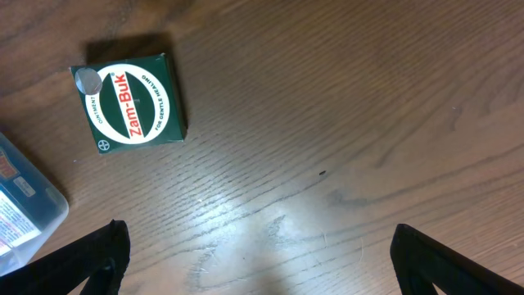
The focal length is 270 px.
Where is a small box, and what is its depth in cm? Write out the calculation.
Location: (133, 111)
Endpoints: (85, 110), (178, 95)
Span in the image = √((178 − 85)² + (110 − 95)²) = 94 px
Real span ≈ 6.2 cm
Depth = focal length × real span ÷ span in the image = 270 × 6.2 ÷ 94 = 17.8 cm
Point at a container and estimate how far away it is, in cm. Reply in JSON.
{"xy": [33, 203], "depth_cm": 20.1}
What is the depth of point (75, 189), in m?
0.23
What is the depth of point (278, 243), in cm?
27.0
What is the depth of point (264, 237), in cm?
26.5
